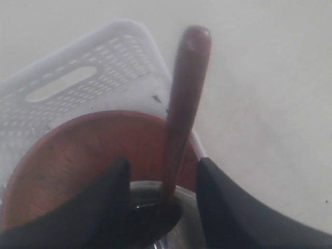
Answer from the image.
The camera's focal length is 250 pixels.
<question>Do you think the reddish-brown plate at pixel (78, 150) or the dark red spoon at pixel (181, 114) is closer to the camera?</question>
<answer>the reddish-brown plate</answer>
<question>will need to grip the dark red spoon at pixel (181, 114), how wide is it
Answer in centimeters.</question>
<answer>approx. 2.4 centimeters</answer>
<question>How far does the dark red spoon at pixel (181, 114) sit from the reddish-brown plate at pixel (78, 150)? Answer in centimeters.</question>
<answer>approx. 8.7 centimeters</answer>
